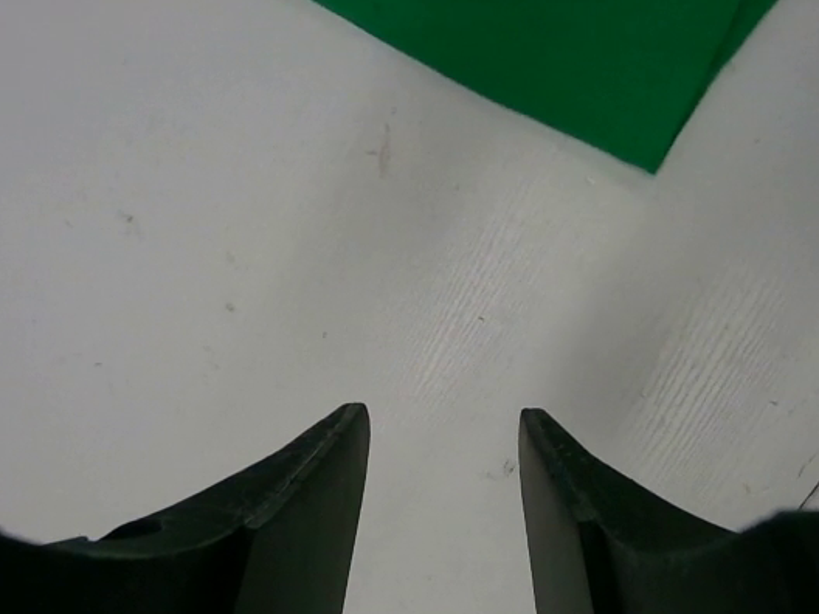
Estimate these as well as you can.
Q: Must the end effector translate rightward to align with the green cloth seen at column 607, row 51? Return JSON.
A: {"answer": true}
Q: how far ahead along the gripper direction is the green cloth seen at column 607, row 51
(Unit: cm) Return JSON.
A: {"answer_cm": 22.4}
